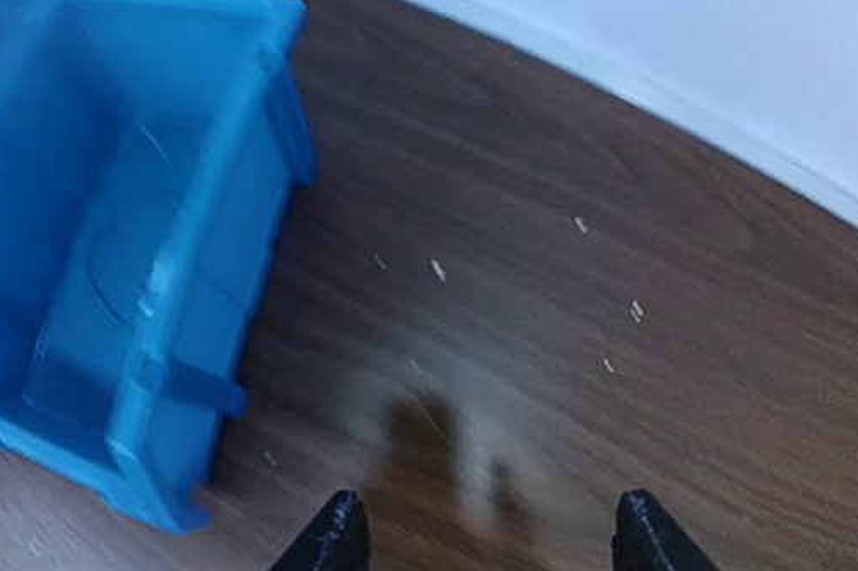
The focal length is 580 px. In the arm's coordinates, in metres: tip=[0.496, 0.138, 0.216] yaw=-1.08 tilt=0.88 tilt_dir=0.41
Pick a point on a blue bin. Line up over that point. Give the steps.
Blue bin: at (118, 135)
Spot straight below the gripper: (457, 499)
Error right in the picture: about -0.218 m
Error up in the picture: about 0.197 m
Picture right, in the arm's axes = (cos(yaw), sin(yaw)) = (cos(-1.08), sin(-1.08)) = (0.471, -0.882)
Picture up, in the arm's axes = (-sin(yaw), cos(yaw)) = (0.882, 0.471)
Move = error right * picture right + error up * picture up = -0.218 * (0.471, -0.882) + 0.197 * (0.882, 0.471) = (0.071, 0.285) m
Goal = tip + move = (0.496, 0.138) + (0.071, 0.285) = (0.567, 0.423) m
Distance to move = sqrt(0.071^2 + 0.285^2) = 0.294 m
Lined up already (within 0.02 m)? 0.294 >= 0.02, so no
